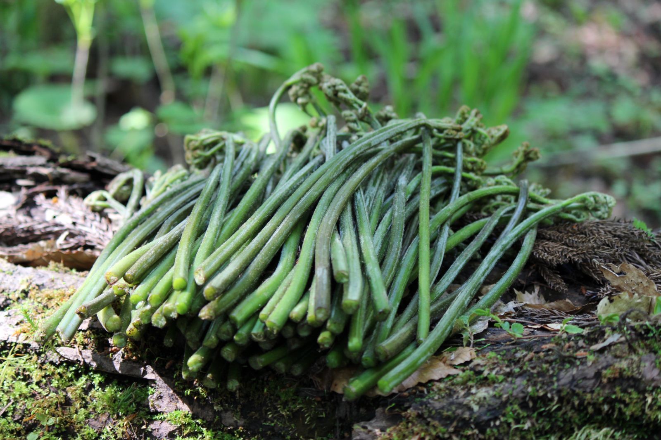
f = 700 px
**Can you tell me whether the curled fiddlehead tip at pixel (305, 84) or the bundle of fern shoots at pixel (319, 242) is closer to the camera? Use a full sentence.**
Checking the curled fiddlehead tip at pixel (305, 84) against the bundle of fern shoots at pixel (319, 242), the one with less depth is the bundle of fern shoots.

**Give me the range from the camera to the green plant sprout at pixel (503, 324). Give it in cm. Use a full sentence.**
Along the camera's viewing axis, the green plant sprout at pixel (503, 324) is 46.2 cm out.

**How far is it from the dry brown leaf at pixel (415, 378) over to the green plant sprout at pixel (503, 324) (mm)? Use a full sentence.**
The segment joining the dry brown leaf at pixel (415, 378) and the green plant sprout at pixel (503, 324) has a length of 73 mm.

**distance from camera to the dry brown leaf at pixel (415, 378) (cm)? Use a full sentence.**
Seen from the camera, the dry brown leaf at pixel (415, 378) lies at a depth of 43.3 cm.

